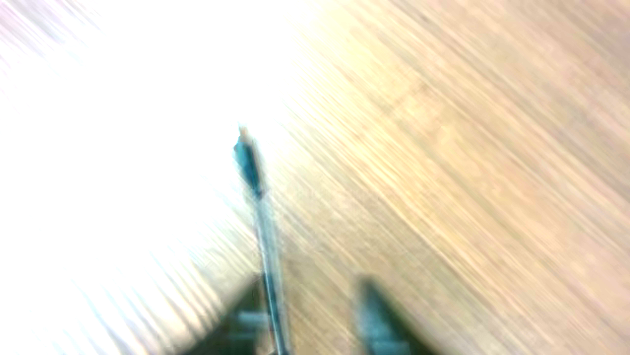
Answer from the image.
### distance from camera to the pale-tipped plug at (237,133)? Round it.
about 0.22 m

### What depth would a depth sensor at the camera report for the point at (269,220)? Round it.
about 0.20 m

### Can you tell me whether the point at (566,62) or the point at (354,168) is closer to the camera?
the point at (354,168)

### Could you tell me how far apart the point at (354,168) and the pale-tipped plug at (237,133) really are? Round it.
about 0.08 m

